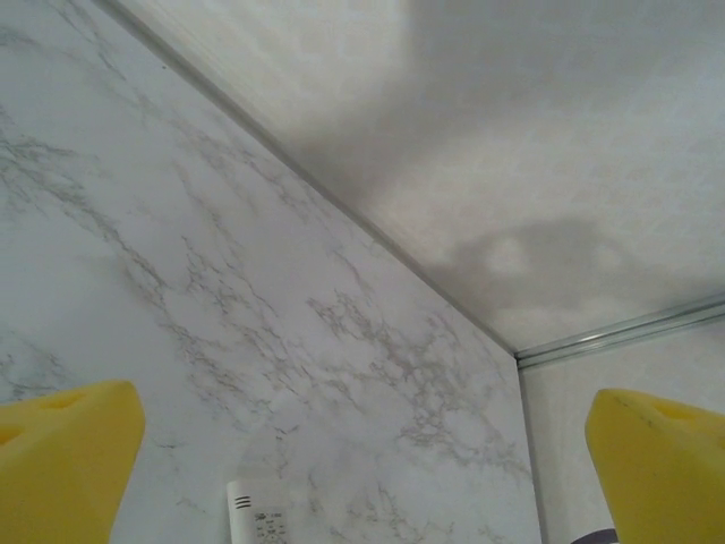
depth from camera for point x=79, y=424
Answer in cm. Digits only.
7.5
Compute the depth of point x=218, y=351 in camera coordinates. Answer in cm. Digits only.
39.1
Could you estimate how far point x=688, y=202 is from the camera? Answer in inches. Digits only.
23.6
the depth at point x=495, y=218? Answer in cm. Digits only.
65.6
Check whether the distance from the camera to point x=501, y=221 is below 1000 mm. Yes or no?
yes
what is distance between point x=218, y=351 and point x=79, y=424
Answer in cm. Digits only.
32.9
